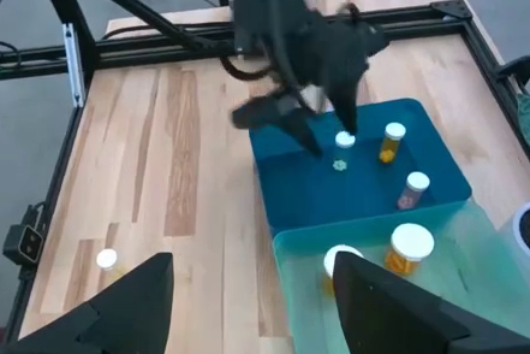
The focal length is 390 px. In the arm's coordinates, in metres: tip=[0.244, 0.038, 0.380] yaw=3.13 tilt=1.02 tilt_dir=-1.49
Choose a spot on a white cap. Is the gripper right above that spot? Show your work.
White cap: at (411, 236)
Going straight down, the gripper lands: below the picture
Offset right in the picture ≈ 0.172 m
Offset up in the picture ≈ 0.194 m
Picture right, in the arm's axes = (cos(yaw), sin(yaw)) = (cos(3.13), sin(3.13)) = (-1.000, 0.012)
Picture up, in the arm's axes = (-sin(yaw), cos(yaw)) = (-0.012, -1.000)
Move = offset right × picture right + offset up × picture up = 0.172 × (-1.000, 0.012) + 0.194 × (-0.012, -1.000) = (-0.174, -0.192) m
Goal = tip + move = (0.244, 0.038) + (-0.174, -0.192) = (0.070, -0.154) m
Distance to move = √((-0.174)² + (-0.192)²) = 0.259 m
Lined up (within 0.02 m)? 0.259 ≥ 0.02, so no
